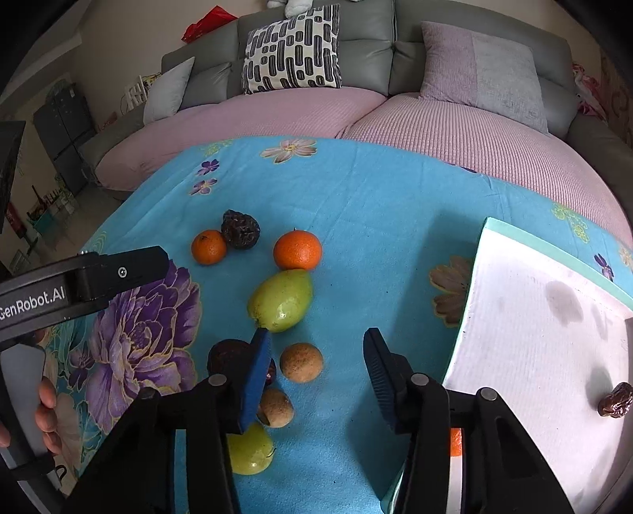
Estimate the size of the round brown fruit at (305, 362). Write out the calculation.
True span ~ 2.7 cm
Edge pixels: (279, 362), (323, 362)
Span in the image = 323 - 279 = 44 px
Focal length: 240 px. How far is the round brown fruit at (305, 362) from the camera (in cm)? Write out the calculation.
Depth = focal length * true span / span in the image = 240 * 2.7 / 44 = 14.7 cm
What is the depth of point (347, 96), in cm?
58.5
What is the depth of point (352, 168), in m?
0.285
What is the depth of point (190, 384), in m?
0.150
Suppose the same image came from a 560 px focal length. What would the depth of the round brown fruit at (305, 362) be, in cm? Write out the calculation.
Depth = focal length * true span / span in the image = 560 * 2.7 / 44 = 34.4 cm
